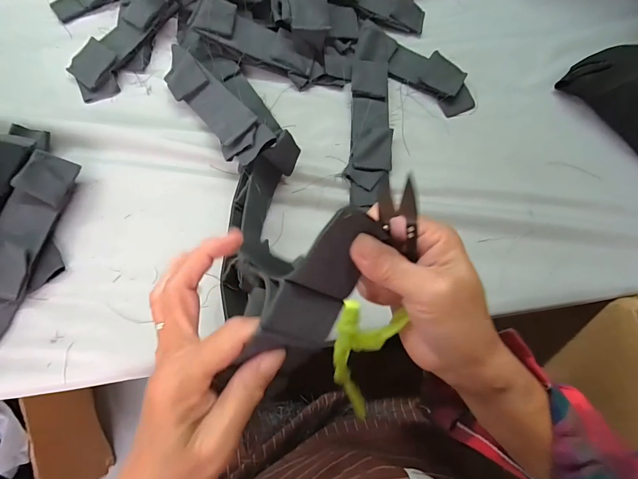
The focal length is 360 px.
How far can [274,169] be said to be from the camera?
0.38 m

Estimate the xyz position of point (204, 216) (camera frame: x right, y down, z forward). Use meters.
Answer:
(-0.126, -0.025, 0.390)

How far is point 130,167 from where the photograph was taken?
1.348ft

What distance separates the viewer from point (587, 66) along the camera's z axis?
43.9 centimetres

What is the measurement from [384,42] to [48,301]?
1.596ft

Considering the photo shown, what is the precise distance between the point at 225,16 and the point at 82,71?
0.19m

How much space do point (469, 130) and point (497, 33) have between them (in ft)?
0.57

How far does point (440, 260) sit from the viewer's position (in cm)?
20.9

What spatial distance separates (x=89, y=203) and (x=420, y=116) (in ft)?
1.32

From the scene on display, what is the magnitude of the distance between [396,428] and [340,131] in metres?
0.35

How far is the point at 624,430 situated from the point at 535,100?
15.36 inches

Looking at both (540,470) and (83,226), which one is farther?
(83,226)

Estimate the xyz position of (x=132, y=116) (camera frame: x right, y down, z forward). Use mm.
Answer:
(-228, -151, 435)

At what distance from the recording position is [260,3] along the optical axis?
0.45 m

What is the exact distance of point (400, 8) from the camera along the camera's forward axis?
1.565ft

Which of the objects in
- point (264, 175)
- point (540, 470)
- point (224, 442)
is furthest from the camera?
point (264, 175)

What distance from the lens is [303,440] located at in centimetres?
38.3

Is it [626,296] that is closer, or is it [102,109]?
[626,296]

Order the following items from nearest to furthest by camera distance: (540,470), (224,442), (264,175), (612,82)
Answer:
(224,442) < (540,470) < (264,175) < (612,82)

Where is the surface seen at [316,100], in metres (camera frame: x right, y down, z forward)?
(-0.003, -0.176, 0.450)

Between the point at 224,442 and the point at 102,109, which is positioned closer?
the point at 224,442

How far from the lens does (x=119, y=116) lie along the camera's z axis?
434 mm

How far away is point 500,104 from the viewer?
454 mm
